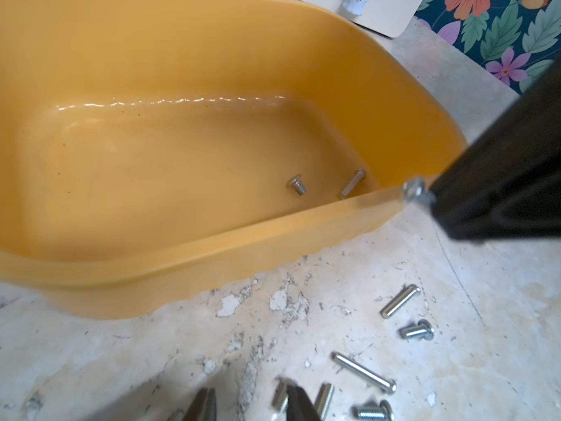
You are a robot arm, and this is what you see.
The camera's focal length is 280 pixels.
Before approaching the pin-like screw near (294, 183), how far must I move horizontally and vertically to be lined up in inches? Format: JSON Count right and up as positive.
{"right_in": 1.0, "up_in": 1.4}
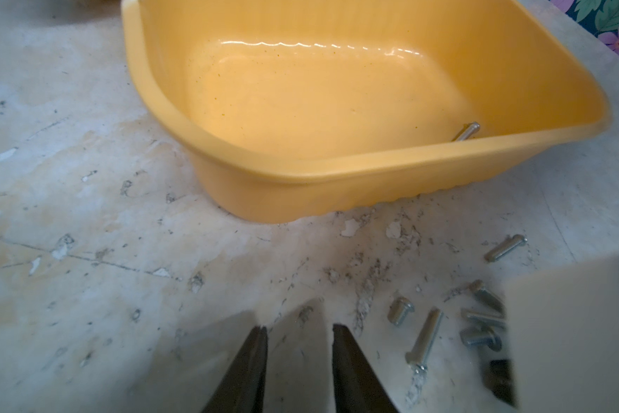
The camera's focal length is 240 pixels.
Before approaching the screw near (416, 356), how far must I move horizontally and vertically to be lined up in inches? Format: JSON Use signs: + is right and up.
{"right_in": 2.2, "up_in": -1.1}
